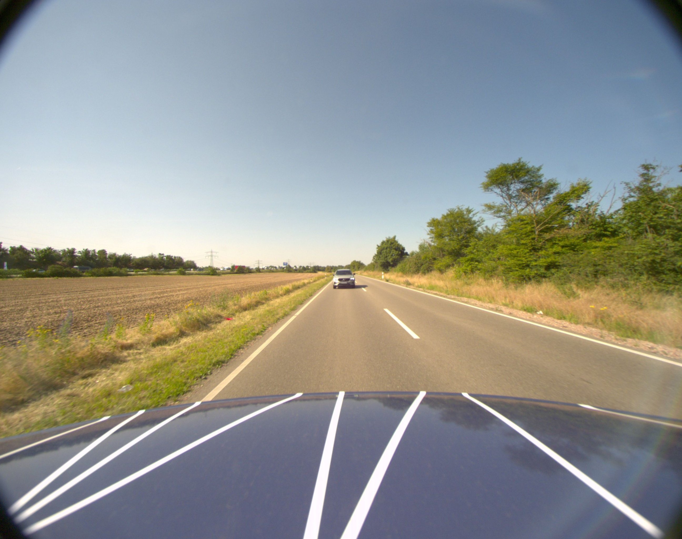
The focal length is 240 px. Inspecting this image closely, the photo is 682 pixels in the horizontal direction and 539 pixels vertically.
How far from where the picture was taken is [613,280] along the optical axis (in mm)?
7603

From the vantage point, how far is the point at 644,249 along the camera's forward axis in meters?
7.15

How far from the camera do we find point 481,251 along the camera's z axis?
17287 mm

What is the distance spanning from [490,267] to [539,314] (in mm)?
7860

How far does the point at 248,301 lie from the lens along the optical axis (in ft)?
37.0

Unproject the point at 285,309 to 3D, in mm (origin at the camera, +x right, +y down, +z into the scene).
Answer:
(-2505, 1619, 10508)

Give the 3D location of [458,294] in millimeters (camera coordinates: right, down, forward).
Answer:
(6227, 1198, 12811)

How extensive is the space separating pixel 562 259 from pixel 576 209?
143 inches

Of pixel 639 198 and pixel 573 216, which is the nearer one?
pixel 639 198

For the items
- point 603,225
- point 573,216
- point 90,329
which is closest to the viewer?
point 90,329

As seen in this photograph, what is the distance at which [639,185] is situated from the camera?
9203 millimetres

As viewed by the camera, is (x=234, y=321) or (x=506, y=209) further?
(x=506, y=209)

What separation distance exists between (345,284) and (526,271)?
11.8m

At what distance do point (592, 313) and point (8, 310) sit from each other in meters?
24.9

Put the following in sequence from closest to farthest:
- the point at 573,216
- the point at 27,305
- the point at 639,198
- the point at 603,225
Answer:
1. the point at 639,198
2. the point at 603,225
3. the point at 573,216
4. the point at 27,305

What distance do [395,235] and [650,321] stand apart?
44.6 metres

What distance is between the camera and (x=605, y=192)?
9.87 meters

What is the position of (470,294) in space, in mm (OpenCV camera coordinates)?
(6625, 1127, 12341)

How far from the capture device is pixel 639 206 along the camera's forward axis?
9256 mm

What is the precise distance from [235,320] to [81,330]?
17.2ft

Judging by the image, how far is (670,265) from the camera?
6.49 m

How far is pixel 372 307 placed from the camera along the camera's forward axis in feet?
34.5
